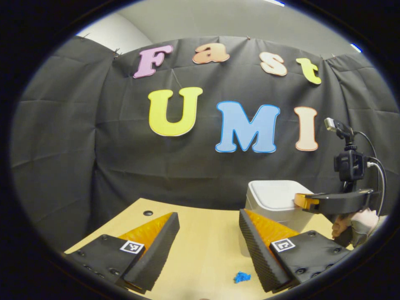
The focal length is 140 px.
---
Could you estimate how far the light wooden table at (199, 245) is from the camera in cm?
about 57.8 cm
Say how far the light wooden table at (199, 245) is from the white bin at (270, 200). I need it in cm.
about 52.0 cm
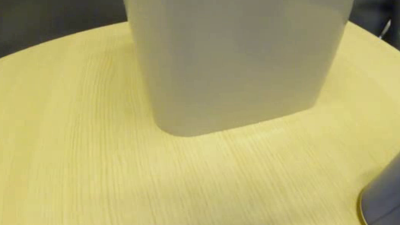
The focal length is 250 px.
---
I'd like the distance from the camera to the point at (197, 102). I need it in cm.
about 19.3 cm
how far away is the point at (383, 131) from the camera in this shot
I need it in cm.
about 23.4 cm
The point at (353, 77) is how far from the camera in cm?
about 32.7 cm
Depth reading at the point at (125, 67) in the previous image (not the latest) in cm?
about 109.2 cm
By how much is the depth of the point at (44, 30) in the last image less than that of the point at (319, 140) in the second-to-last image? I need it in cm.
35.1 cm
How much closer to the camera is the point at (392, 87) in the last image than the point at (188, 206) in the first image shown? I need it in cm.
79.7 cm
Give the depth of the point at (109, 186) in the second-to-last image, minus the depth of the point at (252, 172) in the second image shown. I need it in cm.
96.6 cm
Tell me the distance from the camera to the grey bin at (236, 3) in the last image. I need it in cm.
about 12.7 cm
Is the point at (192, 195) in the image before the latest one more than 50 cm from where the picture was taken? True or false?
true
